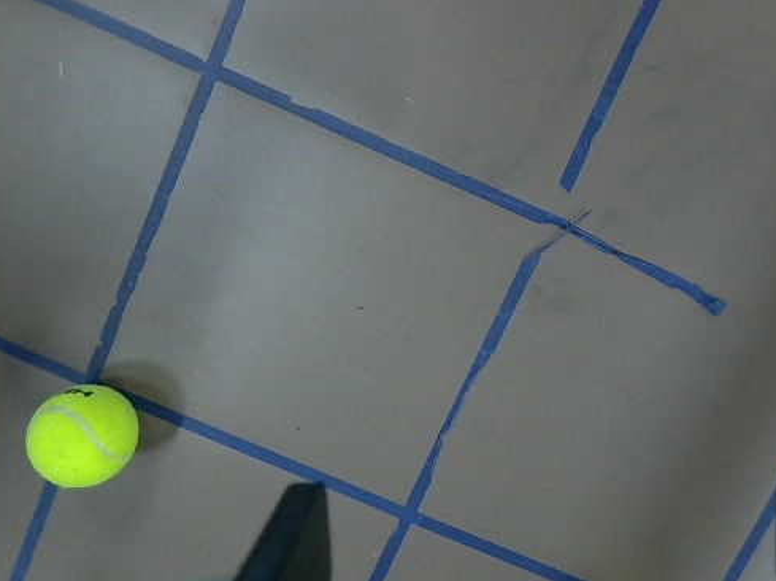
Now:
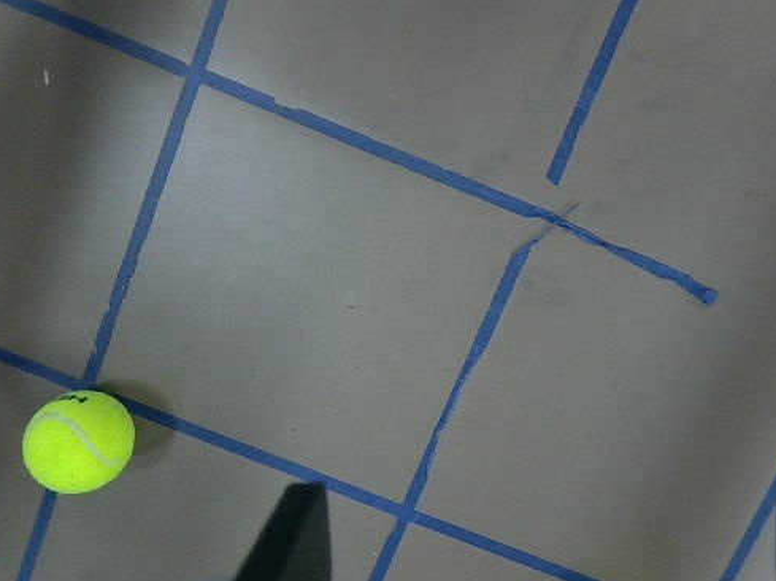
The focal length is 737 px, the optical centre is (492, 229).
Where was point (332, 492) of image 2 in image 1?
[334, 493]
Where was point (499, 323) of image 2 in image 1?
[507, 327]
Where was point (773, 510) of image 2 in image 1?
[773, 519]
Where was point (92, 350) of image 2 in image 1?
[98, 343]
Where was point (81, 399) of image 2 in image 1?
[87, 393]
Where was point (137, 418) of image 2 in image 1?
[141, 413]
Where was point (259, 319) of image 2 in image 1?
[267, 318]
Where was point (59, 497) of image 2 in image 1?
[60, 491]
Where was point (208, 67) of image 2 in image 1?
[225, 64]
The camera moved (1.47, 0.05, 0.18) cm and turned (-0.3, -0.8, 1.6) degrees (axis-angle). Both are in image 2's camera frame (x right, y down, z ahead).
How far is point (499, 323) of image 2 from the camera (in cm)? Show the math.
In image 1: (507, 327)
Lens distortion: small
With the camera's turn undone = (507, 327) rotated by (0.3, 0.8, -1.6) degrees = (520, 323)
Parallax in x = 520 − 499 = 21 px
Pixels from centre = 520 − 492 = 28 px
Depth = (focal length × move right − pixels from centre × move ahead) ÷ parallax = (737 × 1.47 − 28 × 0.18) ÷ 21 = (1083.39 − 5.04) ÷ 21 = 1078.35 ÷ 21 = 51.3 cm
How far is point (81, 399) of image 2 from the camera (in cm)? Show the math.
In image 1: (87, 393)
Lens distortion: small
With the camera's turn undone = (87, 393) rotated by (0.3, 0.8, -1.6) degrees = (105, 399)
Parallax in x = 105 − 81 = 24 px
Pixels from centre = 105 − 492 = -387 px
Depth = (focal length × move right − pixels from centre × move ahead) ÷ parallax = (737 × 1.47 − (-387) × 0.18) ÷ 24 = (1083.39 − (-69.66)) ÷ 24 = 1153.05 ÷ 24 = 48.0 cm
